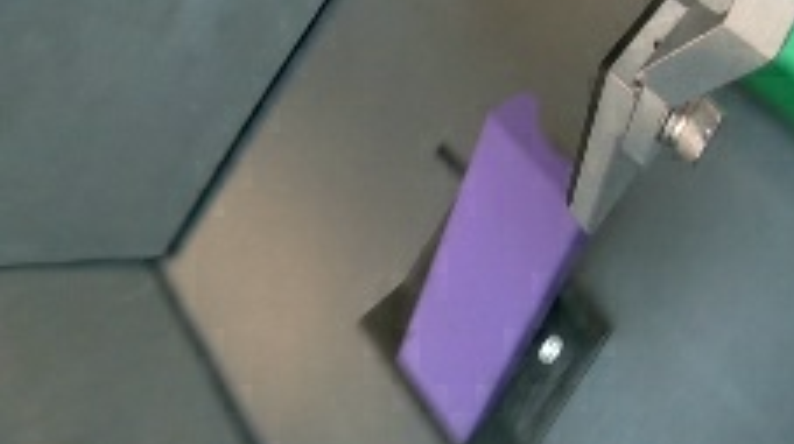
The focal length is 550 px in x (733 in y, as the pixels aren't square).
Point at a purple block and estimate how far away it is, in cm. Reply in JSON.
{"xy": [512, 239], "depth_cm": 26.4}
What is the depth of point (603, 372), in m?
0.338
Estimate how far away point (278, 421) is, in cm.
40.5
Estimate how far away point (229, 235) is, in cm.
44.4
